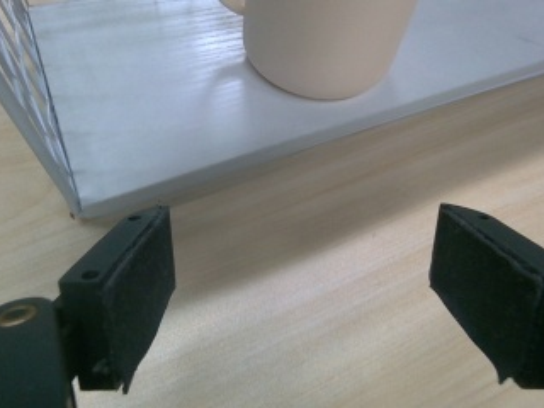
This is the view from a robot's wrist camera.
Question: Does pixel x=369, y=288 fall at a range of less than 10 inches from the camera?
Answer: yes

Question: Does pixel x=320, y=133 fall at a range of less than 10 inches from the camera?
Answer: yes

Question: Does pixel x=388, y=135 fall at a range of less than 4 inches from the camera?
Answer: no

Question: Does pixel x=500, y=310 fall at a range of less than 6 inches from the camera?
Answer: yes

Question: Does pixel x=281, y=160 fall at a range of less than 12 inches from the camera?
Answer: yes

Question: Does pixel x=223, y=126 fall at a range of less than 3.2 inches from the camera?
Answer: no

